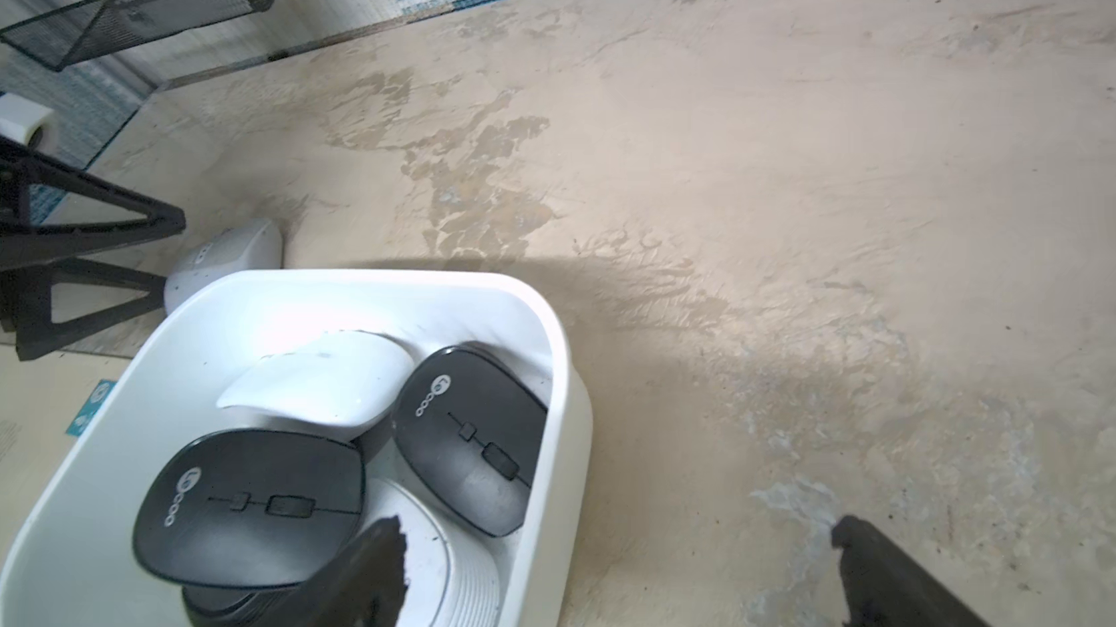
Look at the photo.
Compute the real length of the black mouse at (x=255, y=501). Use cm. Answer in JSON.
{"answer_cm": 8.9}
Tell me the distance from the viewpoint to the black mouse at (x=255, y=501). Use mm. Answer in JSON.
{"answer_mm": 184}
